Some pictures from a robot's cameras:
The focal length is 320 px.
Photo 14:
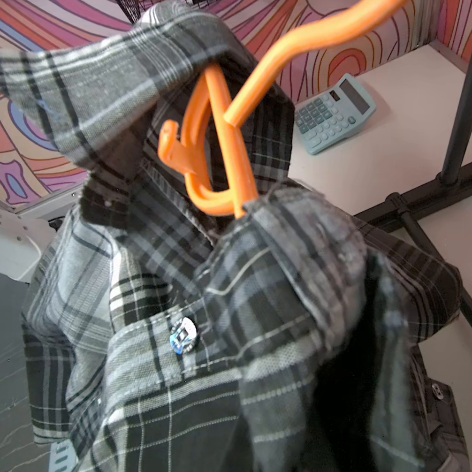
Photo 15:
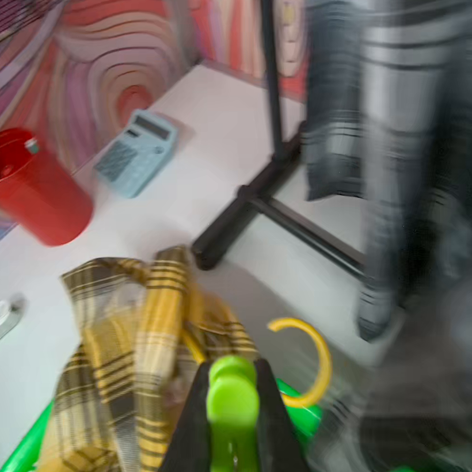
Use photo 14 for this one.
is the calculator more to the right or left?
Right.

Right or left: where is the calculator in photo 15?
Left.

